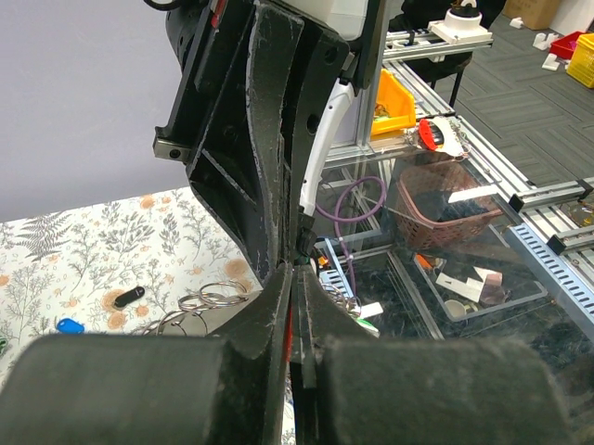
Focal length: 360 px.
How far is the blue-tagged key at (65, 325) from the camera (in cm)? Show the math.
Actual size ~ 4.1 cm
Edges: (56, 325), (82, 325)
Size in the image = 82 - 56 = 26 px
Depth = focal length * actual size / size in the image = 360 * 4.1 / 26 = 56.8 cm
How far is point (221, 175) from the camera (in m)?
0.196
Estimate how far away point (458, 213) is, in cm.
70.3
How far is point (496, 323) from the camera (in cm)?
54.7
